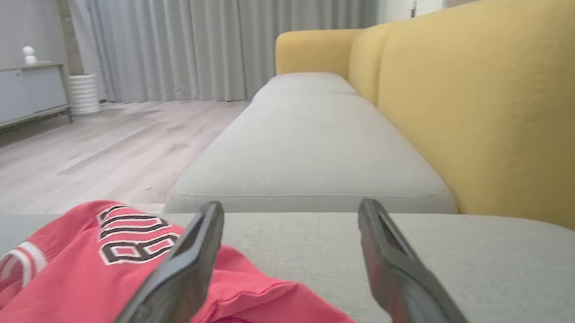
Need depth of the garment @ column 106, row 293 from the camera. Roughly is fine. Answer None if you can't see it.
Roughly 23 centimetres from the viewpoint.
What's the camera depth reading for the surface at column 140, row 60? Roughly is fine.
Somewhere near 367 centimetres.
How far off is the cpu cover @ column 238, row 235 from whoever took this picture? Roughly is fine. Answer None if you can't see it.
None
Compared with the surface at column 333, row 223, is the surface at column 113, row 295 farther from the camera?
No.
